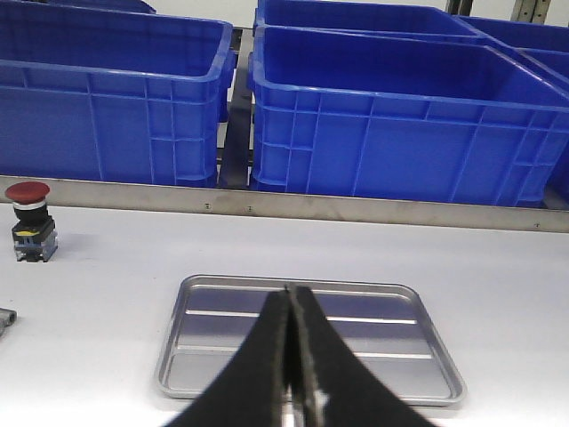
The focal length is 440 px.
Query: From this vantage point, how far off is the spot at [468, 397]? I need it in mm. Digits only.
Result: 347
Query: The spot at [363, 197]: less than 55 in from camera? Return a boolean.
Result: true
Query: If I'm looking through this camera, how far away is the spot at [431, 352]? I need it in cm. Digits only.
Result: 38.3
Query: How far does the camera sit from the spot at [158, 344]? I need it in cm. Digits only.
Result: 36.7
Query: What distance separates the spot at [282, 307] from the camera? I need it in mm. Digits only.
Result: 100
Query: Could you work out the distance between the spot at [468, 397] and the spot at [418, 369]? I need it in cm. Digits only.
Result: 4.1
